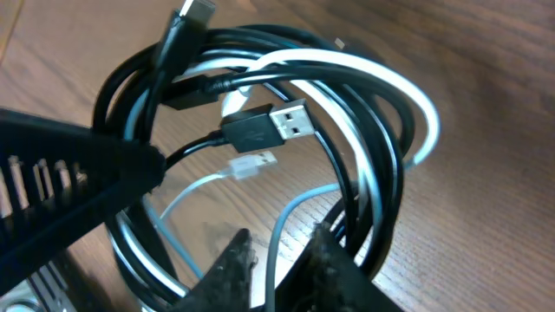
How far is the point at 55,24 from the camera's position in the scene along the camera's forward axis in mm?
458

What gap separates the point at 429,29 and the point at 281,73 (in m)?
0.18

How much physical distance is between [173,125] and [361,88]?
0.27m

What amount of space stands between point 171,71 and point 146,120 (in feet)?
0.07

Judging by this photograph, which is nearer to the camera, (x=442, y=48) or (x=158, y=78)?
(x=158, y=78)

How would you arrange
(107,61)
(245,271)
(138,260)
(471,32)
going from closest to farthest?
(245,271) → (138,260) → (471,32) → (107,61)

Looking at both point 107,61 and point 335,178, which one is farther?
point 107,61

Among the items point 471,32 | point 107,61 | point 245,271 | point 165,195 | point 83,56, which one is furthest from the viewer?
point 83,56

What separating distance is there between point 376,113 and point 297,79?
27 mm

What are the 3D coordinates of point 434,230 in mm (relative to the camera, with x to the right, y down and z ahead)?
(112, 53, 196)

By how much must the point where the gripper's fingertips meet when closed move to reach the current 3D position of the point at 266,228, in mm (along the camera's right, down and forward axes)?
(-7, 31, 158)

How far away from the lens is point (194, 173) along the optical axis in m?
0.30

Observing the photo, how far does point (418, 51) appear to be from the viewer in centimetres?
21.2

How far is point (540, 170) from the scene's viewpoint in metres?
0.17

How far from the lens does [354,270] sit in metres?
0.06

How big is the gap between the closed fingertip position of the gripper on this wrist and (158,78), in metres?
0.07

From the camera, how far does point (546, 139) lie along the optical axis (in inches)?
6.86

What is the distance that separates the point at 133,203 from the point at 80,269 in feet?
1.17

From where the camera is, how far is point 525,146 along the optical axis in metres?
0.18

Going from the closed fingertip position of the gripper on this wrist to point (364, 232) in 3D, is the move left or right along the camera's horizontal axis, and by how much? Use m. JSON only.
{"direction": "right", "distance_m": 0.029}

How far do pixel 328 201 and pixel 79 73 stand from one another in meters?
0.41

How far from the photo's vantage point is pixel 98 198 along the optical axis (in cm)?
9.4

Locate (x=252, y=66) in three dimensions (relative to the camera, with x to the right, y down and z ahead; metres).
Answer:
(-0.008, -0.031, 0.097)

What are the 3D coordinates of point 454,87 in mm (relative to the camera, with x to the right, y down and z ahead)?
(128, -48, 199)

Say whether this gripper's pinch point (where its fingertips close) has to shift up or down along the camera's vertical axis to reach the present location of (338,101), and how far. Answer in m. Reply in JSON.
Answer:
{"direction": "up", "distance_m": 0.052}

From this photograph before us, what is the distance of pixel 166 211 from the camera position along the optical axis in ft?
1.01

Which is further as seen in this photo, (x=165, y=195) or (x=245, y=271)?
(x=165, y=195)
